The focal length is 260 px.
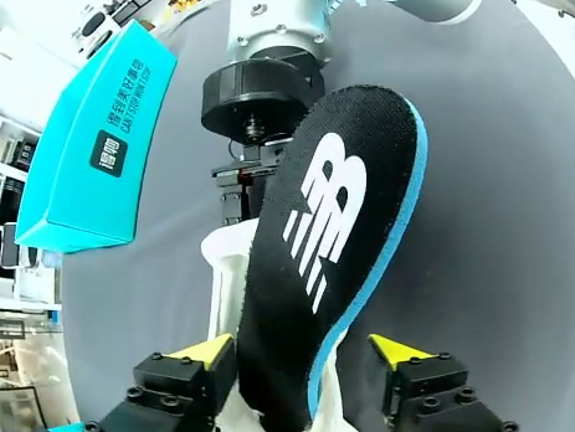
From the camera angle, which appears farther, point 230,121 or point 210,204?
point 210,204

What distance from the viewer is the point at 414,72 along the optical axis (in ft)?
0.788

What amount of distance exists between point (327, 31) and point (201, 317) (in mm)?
304

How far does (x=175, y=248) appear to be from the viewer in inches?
11.34

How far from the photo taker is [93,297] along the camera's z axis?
0.341 metres

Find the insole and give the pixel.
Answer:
(323,234)

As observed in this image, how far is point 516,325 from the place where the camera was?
0.145 meters

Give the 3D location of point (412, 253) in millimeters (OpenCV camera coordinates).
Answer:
(103, 30, 198)

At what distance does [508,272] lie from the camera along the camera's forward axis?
0.161 metres

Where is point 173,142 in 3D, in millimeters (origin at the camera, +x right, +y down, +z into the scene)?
(-164, -108, 342)

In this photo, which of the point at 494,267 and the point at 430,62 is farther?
the point at 430,62

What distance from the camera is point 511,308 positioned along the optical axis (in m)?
0.152

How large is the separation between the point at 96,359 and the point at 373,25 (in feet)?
2.225

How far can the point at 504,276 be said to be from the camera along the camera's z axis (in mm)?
161

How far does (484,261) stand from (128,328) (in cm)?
42.4

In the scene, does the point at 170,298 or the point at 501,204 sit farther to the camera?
the point at 170,298

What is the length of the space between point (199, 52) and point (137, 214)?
310 mm

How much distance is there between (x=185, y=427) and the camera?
0.174 feet
